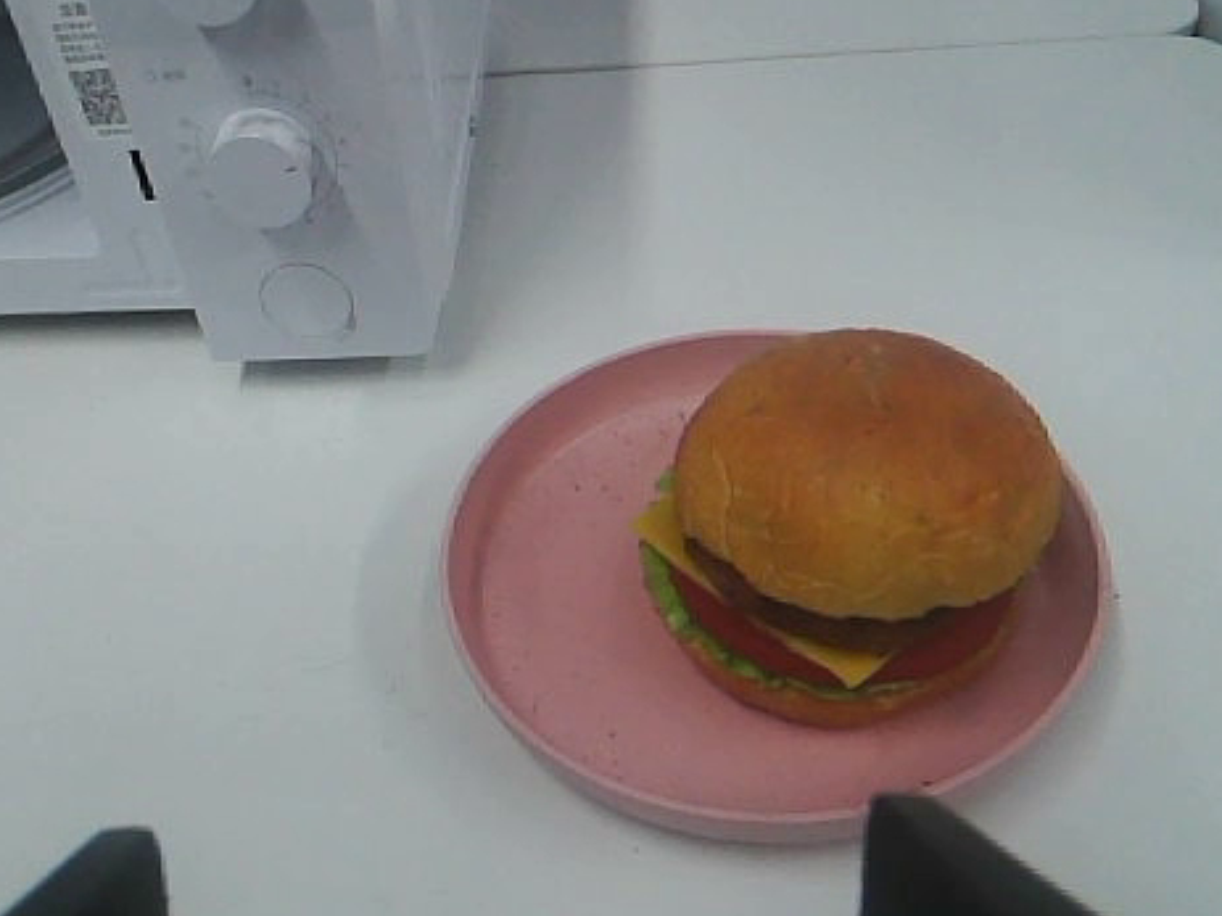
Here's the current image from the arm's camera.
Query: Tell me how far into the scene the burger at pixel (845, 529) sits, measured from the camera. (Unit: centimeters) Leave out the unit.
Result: 35.2
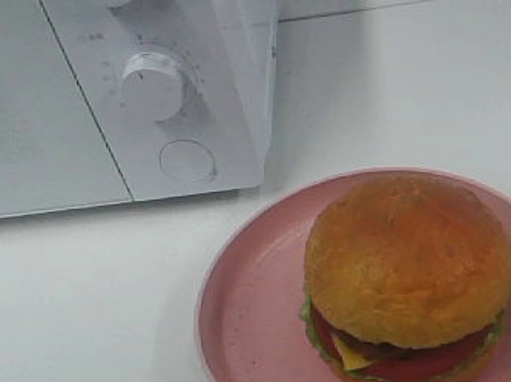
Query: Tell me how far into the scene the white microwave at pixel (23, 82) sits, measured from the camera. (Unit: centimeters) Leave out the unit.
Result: 45.1
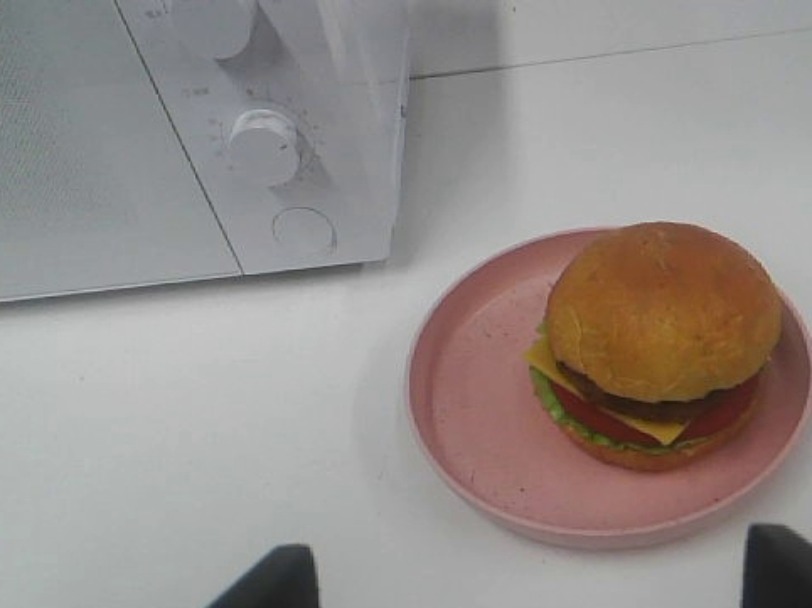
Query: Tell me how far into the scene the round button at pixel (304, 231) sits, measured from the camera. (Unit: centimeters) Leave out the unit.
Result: 49.5
